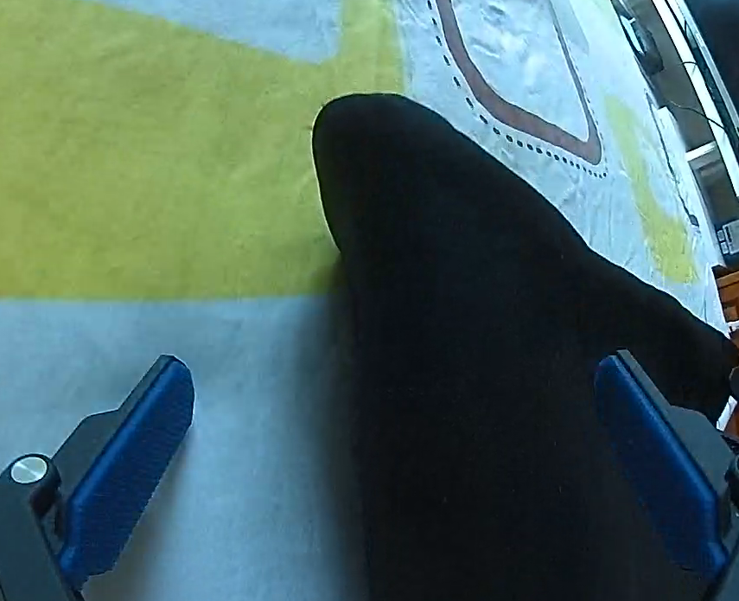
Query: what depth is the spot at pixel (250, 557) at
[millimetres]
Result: Depth: 116 mm.
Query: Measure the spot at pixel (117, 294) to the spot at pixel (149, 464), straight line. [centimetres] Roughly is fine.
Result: That's roughly 4 cm.
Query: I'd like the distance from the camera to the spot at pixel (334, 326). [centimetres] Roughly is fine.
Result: Looks like 15 cm.
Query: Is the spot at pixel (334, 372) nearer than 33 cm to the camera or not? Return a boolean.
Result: true
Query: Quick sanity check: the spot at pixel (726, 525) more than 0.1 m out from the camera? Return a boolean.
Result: false
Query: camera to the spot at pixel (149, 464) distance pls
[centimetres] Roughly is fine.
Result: The spot at pixel (149, 464) sits about 9 cm away.
